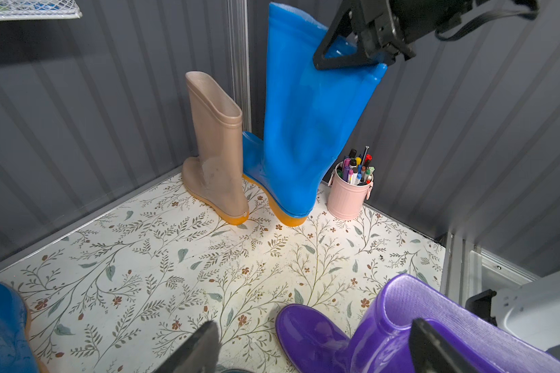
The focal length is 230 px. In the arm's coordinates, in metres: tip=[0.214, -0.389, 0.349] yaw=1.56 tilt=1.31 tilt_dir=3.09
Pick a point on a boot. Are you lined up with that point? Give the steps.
Boot: pixel (211, 172)
Going straight down, the gripper lands: below the picture
Gap right in the picture ≈ -0.177 m
Gap up in the picture ≈ 0.345 m
Picture right, in the arm's axes = (cos(yaw), sin(yaw)) = (cos(1.56), sin(1.56)) = (0.011, 1.000)
Picture up, in the arm's axes = (-sin(yaw), cos(yaw)) = (-1.000, 0.011)
Move = gap right · picture right + gap up · picture up = -0.177 · (0.011, 1.000) + 0.345 · (-1.000, 0.011) = (-0.347, -0.173) m
Target = tip + move = (0.214, -0.389) + (-0.347, -0.173) = (-0.133, -0.562) m
Distance to move = √((-0.347)² + (-0.173)²) = 0.388 m
Lined up (within 0.02 m)? 0.388 ≥ 0.02, so no
